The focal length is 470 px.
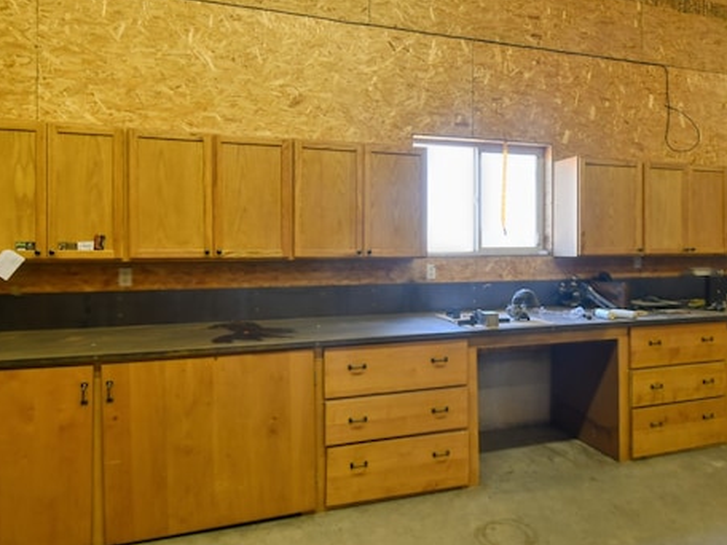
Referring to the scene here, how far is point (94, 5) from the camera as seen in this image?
2.72 m

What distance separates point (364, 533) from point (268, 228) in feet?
5.23

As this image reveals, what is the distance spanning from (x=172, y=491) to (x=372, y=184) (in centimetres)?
184

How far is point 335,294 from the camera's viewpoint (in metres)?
2.96

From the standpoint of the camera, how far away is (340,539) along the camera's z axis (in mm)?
2158

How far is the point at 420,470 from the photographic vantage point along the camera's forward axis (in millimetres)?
2446

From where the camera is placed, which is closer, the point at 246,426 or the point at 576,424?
the point at 246,426

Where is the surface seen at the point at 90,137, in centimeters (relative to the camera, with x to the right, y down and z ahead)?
(-133, -66, 242)

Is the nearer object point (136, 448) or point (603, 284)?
point (136, 448)

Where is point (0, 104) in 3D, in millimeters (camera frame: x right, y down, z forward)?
(-1898, -885, 2636)

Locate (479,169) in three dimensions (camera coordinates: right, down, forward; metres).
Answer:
(0.83, -0.74, 3.33)

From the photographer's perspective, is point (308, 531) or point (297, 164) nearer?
point (308, 531)

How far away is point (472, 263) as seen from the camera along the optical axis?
10.8 ft

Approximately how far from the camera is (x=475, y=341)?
2.52 metres

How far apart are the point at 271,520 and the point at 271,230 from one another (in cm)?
146

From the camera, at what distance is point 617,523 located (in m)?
2.16

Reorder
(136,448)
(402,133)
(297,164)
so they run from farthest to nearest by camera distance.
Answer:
(402,133)
(297,164)
(136,448)

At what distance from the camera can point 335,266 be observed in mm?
3021

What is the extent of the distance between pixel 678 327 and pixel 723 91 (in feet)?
7.63

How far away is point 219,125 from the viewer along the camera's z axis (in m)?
2.87

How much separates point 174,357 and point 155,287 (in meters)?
0.74

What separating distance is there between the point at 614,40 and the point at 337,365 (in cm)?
325

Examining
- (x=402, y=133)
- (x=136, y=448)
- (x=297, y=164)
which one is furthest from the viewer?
(x=402, y=133)
